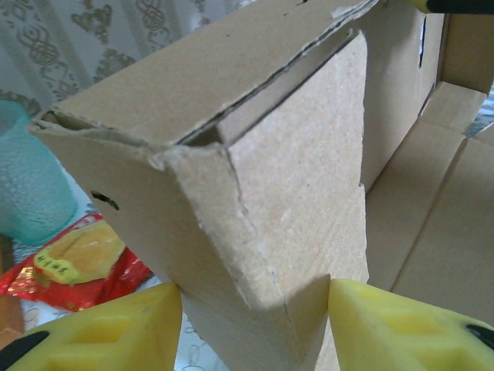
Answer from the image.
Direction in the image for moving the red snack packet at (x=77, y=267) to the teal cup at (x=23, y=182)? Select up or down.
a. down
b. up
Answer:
b
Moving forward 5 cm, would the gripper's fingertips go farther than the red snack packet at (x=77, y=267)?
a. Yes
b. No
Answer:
b
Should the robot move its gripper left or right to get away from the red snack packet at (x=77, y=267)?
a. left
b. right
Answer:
b
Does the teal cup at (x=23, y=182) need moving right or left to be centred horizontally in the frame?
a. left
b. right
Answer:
b
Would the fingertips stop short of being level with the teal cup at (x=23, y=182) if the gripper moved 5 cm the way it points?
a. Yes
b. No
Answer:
a
